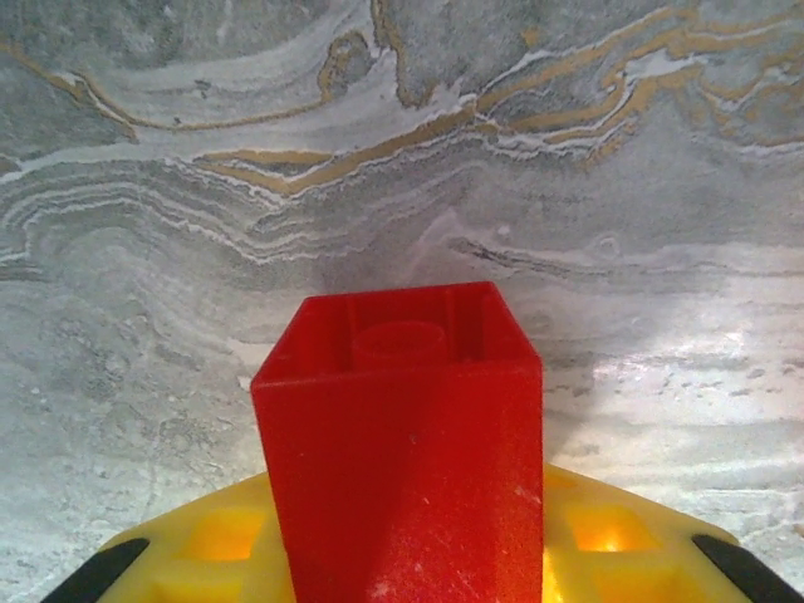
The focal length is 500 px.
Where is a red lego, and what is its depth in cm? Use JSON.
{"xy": [397, 398], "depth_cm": 5.4}
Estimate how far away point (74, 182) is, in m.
0.081
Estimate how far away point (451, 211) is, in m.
0.080
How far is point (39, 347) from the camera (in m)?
0.090
